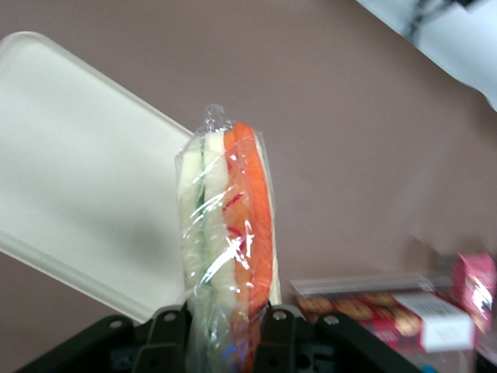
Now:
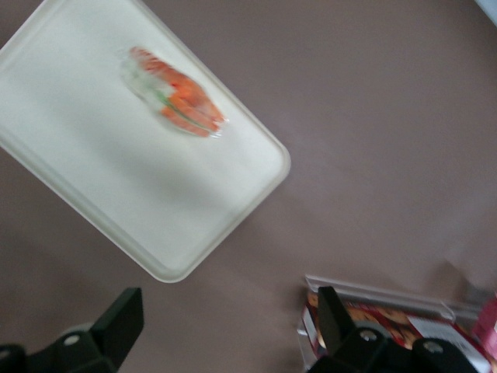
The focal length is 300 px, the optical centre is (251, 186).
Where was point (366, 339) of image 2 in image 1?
on the gripper
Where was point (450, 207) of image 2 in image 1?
[401, 187]
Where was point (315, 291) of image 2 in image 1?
[304, 295]
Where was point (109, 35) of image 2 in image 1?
[55, 95]
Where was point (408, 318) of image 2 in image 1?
[393, 296]
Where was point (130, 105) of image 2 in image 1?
[88, 157]
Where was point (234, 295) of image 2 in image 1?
hidden
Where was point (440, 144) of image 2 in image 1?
[378, 135]
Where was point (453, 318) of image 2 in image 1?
[432, 287]
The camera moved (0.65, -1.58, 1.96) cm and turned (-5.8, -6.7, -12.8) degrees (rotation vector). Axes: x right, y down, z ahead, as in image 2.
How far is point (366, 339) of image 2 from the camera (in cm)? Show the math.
Match in image 1: it moves with the camera, so can't triangulate
Estimated depth ~ 9.3 cm
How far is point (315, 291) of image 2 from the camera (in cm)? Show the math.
Match in image 1: (304, 295)
Lens distortion: small
With the camera's turn undone = (304, 295) rotated by (5.8, 6.7, 12.8) degrees = (316, 277)
Disparity in y = 277 - 291 = -14 px
Pixels from centre = 277 - 186 = 91 px
Depth = (focal length * move down - pixels from centre * move ahead) / disparity = (300 * (-1.58) - 91 * 1.96) / (-14) = (-474 - 178.36) / (-14) = -652.36 / (-14) = 46.6 cm
